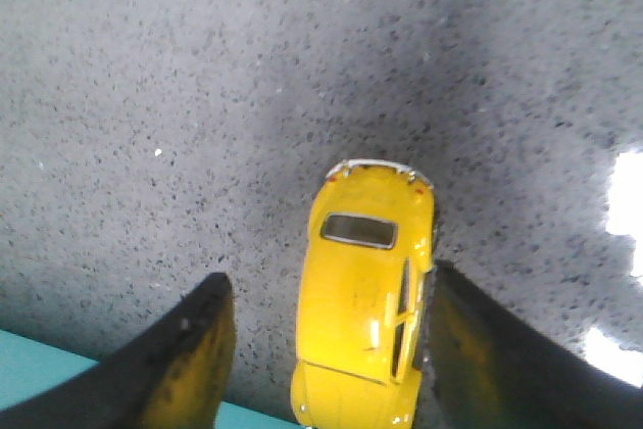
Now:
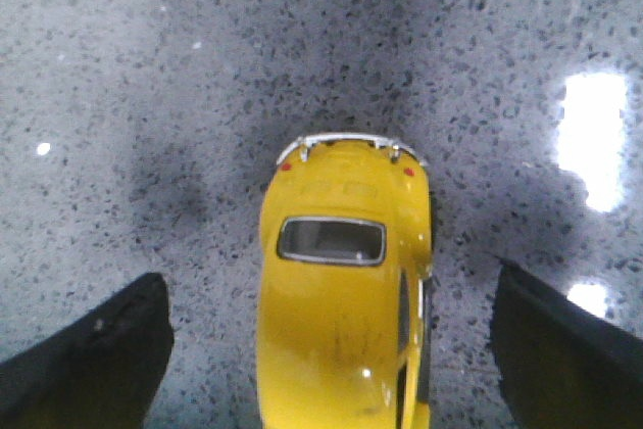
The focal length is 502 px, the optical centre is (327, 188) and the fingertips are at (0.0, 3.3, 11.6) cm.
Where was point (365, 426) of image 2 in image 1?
[368, 361]
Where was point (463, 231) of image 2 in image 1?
[459, 242]
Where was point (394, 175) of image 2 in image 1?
[409, 192]
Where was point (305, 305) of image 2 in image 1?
[335, 270]
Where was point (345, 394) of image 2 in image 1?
[357, 336]
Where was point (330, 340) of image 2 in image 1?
[350, 296]
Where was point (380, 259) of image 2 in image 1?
[391, 246]
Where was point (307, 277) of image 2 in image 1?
[339, 252]
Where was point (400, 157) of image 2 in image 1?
[415, 181]
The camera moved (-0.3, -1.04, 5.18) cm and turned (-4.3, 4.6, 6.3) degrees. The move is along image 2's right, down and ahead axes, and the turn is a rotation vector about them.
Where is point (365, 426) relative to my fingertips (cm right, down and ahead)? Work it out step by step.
Match in image 1: (368, 361)
Lens distortion: small
With the camera's turn undone = (368, 361) rotated by (4.3, -4.6, -6.3) degrees = (343, 316)
Parallax in y = 316 - 426 = -110 px
Pixels from centre = 316 - 188 = 128 px
Depth = (focal length · move down - pixels from centre · move ahead) / parallax = (502 · (-1.04) - 128 · 5.18) / (-110) = (-522.08 - 663.04) / (-110) = -1185.12 / (-110) = 10.8 cm
Right of the camera = (x - centre x) · depth / focal length = (365 - 327) · 10.8 / 502 = 0.8 cm
Down from the camera = (y - centre y) · depth / focal length = (426 - 188) · 10.8 / 502 = 5.1 cm
Offset = (right, down, depth) - fingertips = (0.8, 5.1, 10.8) - (0.0, 3.3, 11.6) = (0.8, 1.8, -0.8) cm
Between the fingers? maybe
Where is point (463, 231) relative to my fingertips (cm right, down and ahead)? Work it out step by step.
Match in image 1: (459, 242)
Lens distortion: small
With the camera's turn undone = (459, 242) rotated by (4.3, -4.6, -6.3) degrees = (419, 191)
Parallax in x = 419 - 463 = -44 px
Pixels from centre = 419 - 327 = 92 px
Depth = (focal length · move right - pixels from centre · move ahead) / parallax = (502 · (-0.3) - 92 · 5.18) / (-44) = (-150.6 - 476.56) / (-44) = -627.16 / (-44) = 14.3 cm
Right of the camera = (x - centre x) · depth / focal length = (463 - 327) · 14.3 / 502 = 3.9 cm
Down from the camera = (y - centre y) · depth / focal length = (231 - 188) · 14.3 / 502 = 1.2 cm
Offset = (right, down, depth) - fingertips = (3.9, 1.2, 14.3) - (0.0, 3.3, 11.6) = (3.9, -2.1, 2.7) cm
Between the fingers? no
